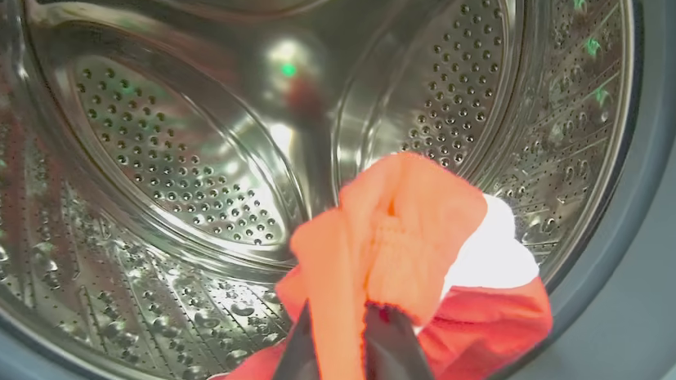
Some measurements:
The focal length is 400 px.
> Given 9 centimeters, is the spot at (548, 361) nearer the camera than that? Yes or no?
no
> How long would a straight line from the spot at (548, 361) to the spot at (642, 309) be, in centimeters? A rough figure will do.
4 centimeters
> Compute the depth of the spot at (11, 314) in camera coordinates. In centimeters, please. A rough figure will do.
23 centimeters
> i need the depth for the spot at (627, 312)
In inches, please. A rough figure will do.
5 inches
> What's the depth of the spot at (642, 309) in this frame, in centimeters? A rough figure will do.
13 centimeters
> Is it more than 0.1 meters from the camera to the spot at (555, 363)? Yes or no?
yes
